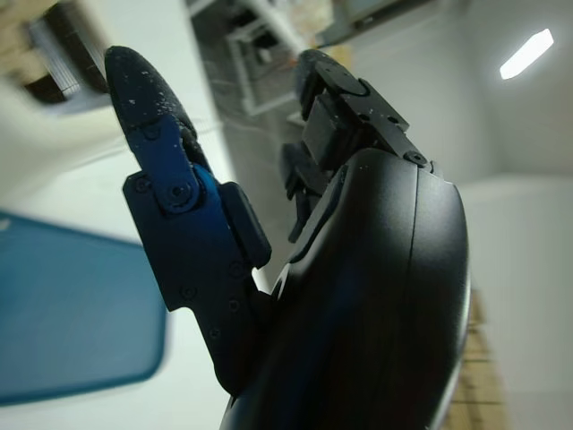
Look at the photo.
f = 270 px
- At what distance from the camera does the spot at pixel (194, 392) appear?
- Looks like 39.2 cm.
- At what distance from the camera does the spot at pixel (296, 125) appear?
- Looks like 342.8 cm.
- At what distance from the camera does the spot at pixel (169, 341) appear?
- Looks like 37.1 cm.
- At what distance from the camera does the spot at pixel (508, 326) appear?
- Looks like 283.6 cm.
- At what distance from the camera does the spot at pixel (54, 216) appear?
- Looks like 28.6 cm.
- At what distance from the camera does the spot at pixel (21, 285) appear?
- Looks like 24.8 cm.
